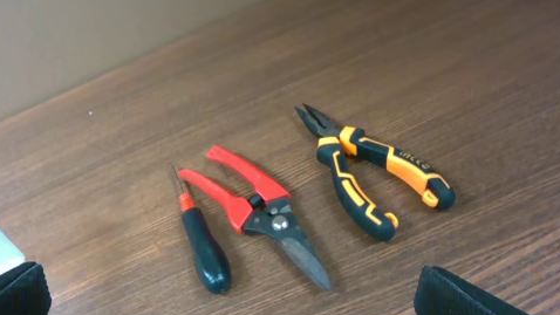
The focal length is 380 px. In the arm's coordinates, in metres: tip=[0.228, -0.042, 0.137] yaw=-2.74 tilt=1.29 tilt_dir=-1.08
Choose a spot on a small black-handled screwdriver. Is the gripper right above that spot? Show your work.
Small black-handled screwdriver: pixel (200, 241)
Going straight down, the gripper lands: below the image
Error right in the image ~ -0.065 m
Error up in the image ~ 0.111 m
Image right, in the arm's axes = (cos(yaw), sin(yaw)) = (cos(-2.74), sin(-2.74)) = (-0.920, -0.391)
Image up, in the arm's axes = (-sin(yaw), cos(yaw)) = (0.391, -0.920)
Move = error right * image right + error up * image up = -0.065 * (-0.920, -0.391) + 0.111 * (0.391, -0.920) = (0.103, -0.077) m
Target = tip + move = (0.228, -0.042) + (0.103, -0.077) = (0.331, -0.119) m
Distance to move = sqrt(0.103**2 + (-0.077)**2) = 0.129 m
Lined up (within 0.02 m)? 0.129 >= 0.02, so no
